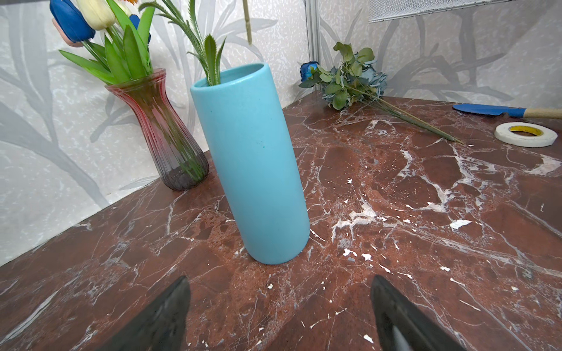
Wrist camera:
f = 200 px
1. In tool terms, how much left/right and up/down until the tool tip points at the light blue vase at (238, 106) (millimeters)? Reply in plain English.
Go 31 millimetres to the left and 62 millimetres up.
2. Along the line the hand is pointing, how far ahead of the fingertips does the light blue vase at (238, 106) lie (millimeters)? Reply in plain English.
Roughly 103 millimetres ahead of the tips.
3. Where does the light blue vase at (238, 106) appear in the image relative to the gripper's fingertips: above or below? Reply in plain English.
In the image, the light blue vase at (238, 106) is above the gripper's fingertips.
